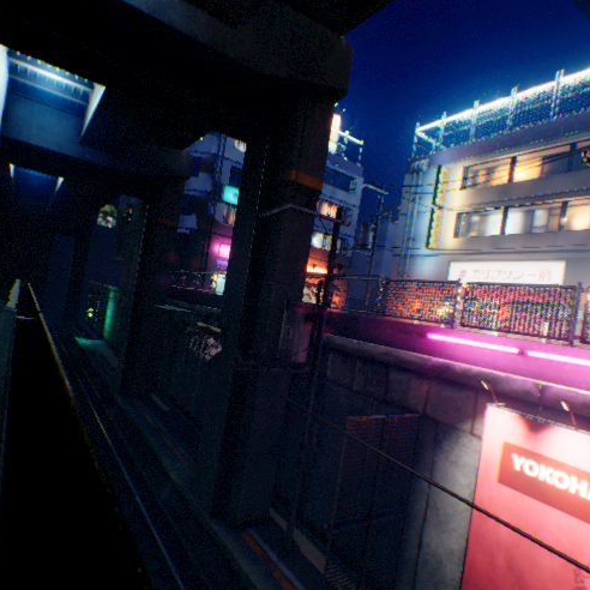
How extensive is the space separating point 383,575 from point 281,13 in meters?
14.6

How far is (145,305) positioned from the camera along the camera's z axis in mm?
22730

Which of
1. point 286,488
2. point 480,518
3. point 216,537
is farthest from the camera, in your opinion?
point 286,488

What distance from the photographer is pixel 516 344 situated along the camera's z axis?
8673mm

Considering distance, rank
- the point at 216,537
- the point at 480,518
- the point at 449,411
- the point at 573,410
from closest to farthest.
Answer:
the point at 573,410
the point at 480,518
the point at 449,411
the point at 216,537

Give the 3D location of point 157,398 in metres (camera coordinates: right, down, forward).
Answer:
(-8.73, 6.52, 23.41)

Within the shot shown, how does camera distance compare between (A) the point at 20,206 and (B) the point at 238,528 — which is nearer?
(B) the point at 238,528

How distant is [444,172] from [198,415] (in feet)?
69.6

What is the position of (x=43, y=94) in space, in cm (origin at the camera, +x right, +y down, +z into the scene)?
(-1243, -992, 1798)

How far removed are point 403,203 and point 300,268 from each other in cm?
1869

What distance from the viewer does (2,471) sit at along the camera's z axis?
0.79 metres

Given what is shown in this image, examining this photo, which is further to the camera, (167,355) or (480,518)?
(167,355)

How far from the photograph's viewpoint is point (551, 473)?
6986 mm

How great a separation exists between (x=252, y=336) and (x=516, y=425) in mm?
7236

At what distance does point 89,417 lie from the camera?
69.3 ft

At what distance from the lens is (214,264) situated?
98.6 ft

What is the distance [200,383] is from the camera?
20.0 metres

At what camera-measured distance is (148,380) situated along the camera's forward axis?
909 inches

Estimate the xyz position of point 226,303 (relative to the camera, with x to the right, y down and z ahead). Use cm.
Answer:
(-243, 30, 1305)

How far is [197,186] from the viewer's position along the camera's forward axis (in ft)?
96.3

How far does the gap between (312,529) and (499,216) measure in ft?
67.5

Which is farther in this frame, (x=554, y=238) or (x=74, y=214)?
(x=74, y=214)

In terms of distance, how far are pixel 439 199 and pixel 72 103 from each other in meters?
21.9
